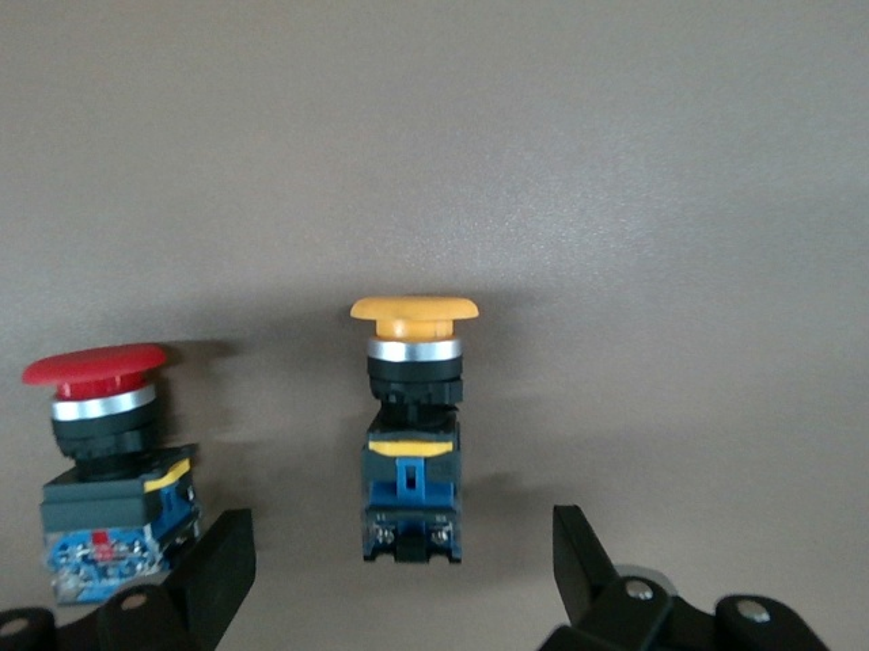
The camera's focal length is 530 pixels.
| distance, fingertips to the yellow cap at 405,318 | 0.063 meters |
